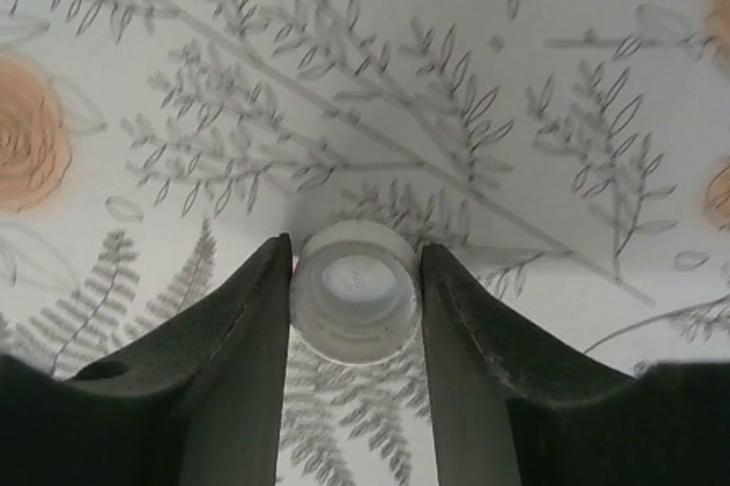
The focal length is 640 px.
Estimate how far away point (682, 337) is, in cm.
15.2
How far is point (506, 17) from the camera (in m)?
0.131
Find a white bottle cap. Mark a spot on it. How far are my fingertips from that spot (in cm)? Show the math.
Where the fingertips would meet: at (356, 255), depth ≈ 14.9 cm
White bottle cap: at (355, 280), depth ≈ 14.0 cm
Forward = object depth - fingertip depth = 14.0 - 14.9 = -0.9 cm
Right of the fingertips ≈ 0.0 cm
Down from the fingertips ≈ 0.4 cm
Total distance = √(forward² + right² + down²) = √((-0.9)² + 0.0² + 0.4²) = 1.0 cm
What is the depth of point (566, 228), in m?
0.146
